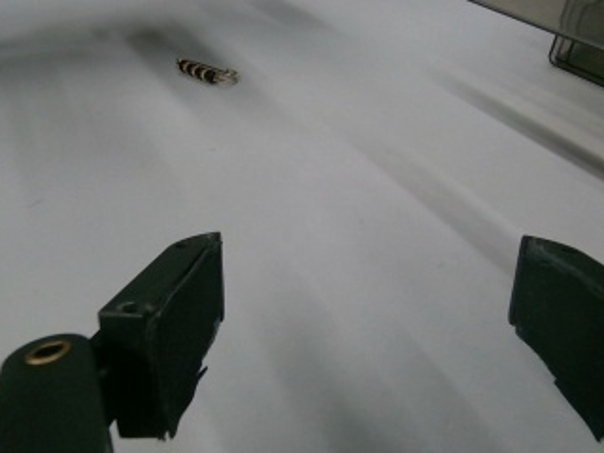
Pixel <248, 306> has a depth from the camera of 15.3 centimetres.
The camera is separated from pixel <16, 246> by 19.3 centimetres.
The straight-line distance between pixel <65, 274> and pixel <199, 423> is 9.3 centimetres.
